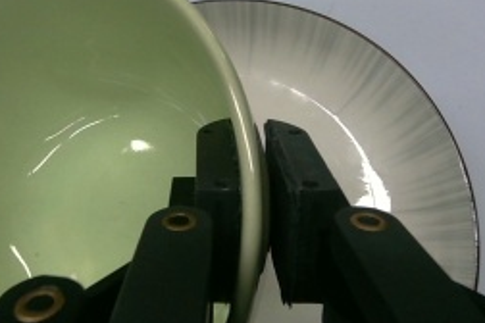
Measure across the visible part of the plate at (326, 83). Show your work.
True size ≈ 12.8 cm
Edge pixels: (221, 1), (474, 217)
Apparent size = √((474 − 221)² + (217 − 1)²) = 333 px
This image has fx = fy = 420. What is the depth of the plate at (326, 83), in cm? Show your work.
Distance = focal length × true size ÷ apparent size = 420 × 12.8 ÷ 333 = 16.1 cm
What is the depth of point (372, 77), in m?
0.165
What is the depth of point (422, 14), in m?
0.197
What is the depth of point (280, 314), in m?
0.161
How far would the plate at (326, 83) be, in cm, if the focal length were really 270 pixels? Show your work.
Distance = focal length × true size ÷ apparent size = 270 × 12.8 ÷ 333 = 10.4 cm
